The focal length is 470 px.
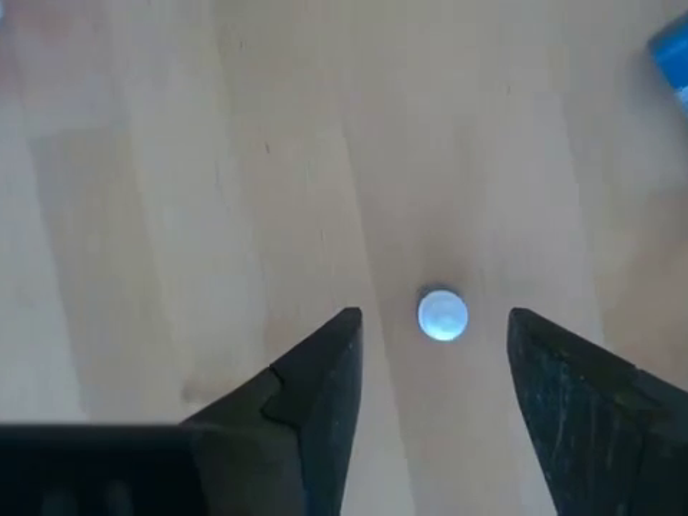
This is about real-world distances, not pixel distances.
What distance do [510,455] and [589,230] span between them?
102 millimetres

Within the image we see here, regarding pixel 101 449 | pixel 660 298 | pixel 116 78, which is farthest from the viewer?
pixel 116 78

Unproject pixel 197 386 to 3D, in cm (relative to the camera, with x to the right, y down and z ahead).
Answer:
(-6.5, 5.7, 21.3)

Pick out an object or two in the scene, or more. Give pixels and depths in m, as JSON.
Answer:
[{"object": "white cap", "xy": [440, 314], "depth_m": 0.166}]

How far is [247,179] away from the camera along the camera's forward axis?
8.15 inches

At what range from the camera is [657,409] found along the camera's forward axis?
2.30 inches

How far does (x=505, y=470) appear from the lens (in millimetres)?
197

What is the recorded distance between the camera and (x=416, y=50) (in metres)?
0.20

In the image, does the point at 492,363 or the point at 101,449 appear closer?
the point at 101,449

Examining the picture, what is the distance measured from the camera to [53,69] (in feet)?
0.71

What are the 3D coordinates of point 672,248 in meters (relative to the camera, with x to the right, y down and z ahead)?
(0.138, -0.004, 0.184)

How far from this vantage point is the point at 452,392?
0.20 m

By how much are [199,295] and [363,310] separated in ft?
0.24

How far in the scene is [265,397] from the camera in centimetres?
6.9

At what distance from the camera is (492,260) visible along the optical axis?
0.19 m

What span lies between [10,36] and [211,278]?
0.461 ft

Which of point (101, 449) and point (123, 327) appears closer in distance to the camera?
point (101, 449)

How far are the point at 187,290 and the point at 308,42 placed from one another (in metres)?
0.12
